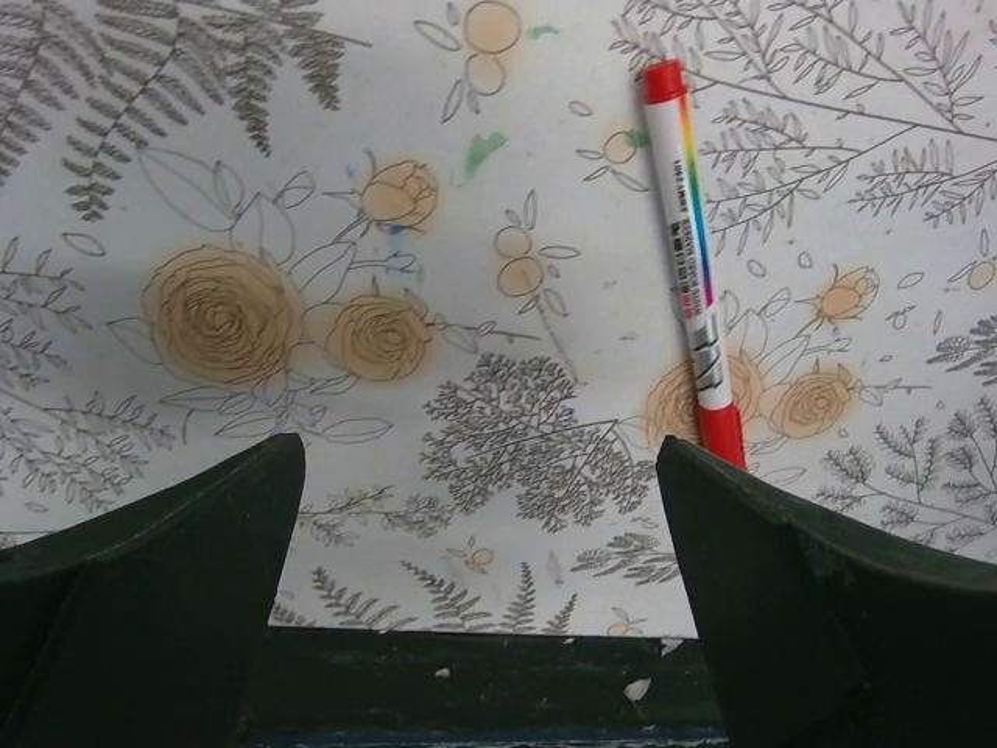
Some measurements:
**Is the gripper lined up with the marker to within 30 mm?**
No.

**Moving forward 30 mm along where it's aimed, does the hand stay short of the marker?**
Yes.

